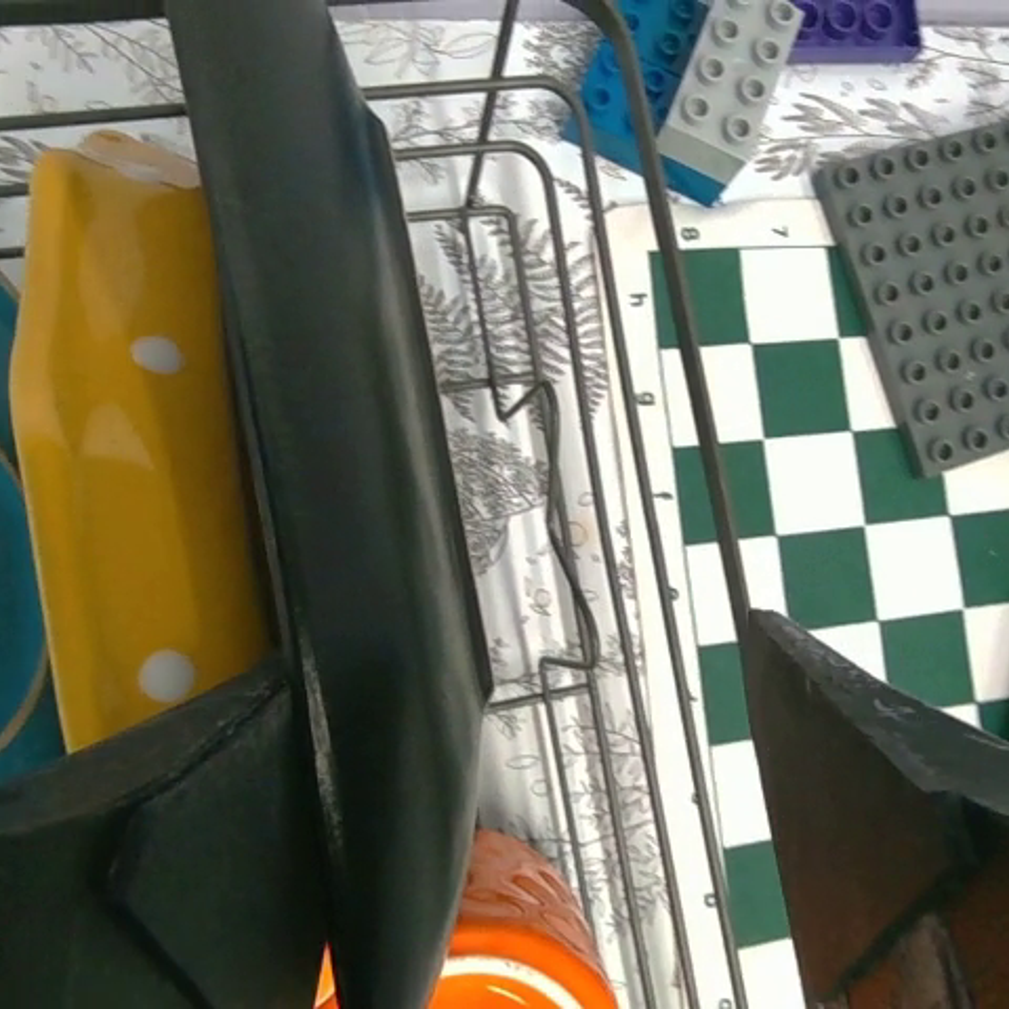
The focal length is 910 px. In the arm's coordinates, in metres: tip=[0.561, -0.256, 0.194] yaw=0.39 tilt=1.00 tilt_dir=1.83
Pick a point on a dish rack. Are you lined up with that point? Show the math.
Dish rack: at (579, 682)
Going straight down, the gripper lands at: (460, 623)
Error right in the image: about 0.042 m
Error up in the image: about -0.021 m
Image right, in the arm's axes = (cos(yaw), sin(yaw)) = (cos(0.39), sin(0.39)) = (0.925, 0.380)
Image up, in the arm's axes = (-sin(yaw), cos(yaw)) = (-0.380, 0.925)
Move = error right * image right + error up * image up = 0.042 * (0.925, 0.380) + (-0.021) * (-0.380, 0.925) = (0.047, -0.003) m
New position = tip + move = (0.561, -0.256) + (0.047, -0.003) = (0.608, -0.259) m
Length of the move = sqrt(0.047^2 + (-0.003)^2) = 0.047 m
Lined up (within 0.02 m)? 0.047 >= 0.02, so no
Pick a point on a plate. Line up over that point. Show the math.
Plate: at (120, 377)
Going straight down, the gripper lands at: (460, 623)
Error right in the image: about -0.063 m
Error up in the image: about 0.033 m
Image right, in the arm's axes = (cos(yaw), sin(yaw)) = (cos(0.39), sin(0.39)) = (0.925, 0.380)
Image up, in the arm's axes = (-sin(yaw), cos(yaw)) = (-0.380, 0.925)
Move = error right * image right + error up * image up = -0.063 * (0.925, 0.380) + 0.033 * (-0.380, 0.925) = (-0.071, 0.007) m
New position = tip + move = (0.561, -0.256) + (-0.071, 0.007) = (0.490, -0.249) m
Length of the move = sqrt((-0.071)^2 + 0.007^2) = 0.071 m
Lined up before the move (within 0.02 m)? 0.071 >= 0.02, so no
